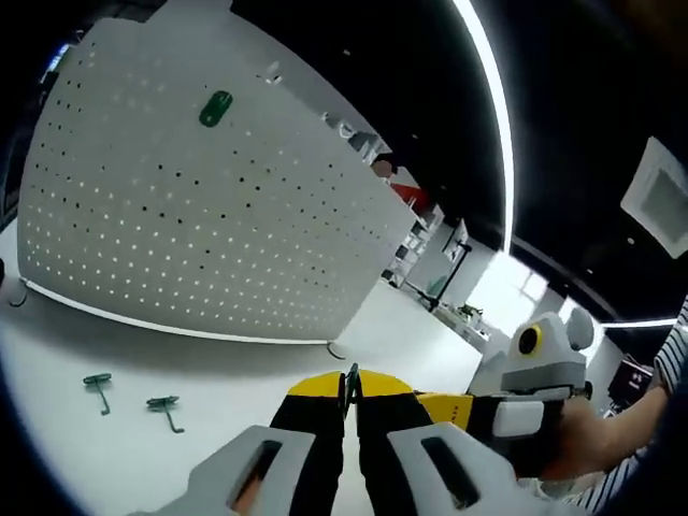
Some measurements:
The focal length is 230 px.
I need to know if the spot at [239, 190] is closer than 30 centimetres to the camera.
yes
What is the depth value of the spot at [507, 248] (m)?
4.280 metres or so.
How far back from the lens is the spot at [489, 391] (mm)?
The depth is 898 millimetres.
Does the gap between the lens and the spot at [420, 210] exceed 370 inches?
no
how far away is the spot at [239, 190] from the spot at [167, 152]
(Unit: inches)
About 4.3 inches apart.
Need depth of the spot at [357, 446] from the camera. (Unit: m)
The spot at [357, 446] sits about 0.277 metres away.
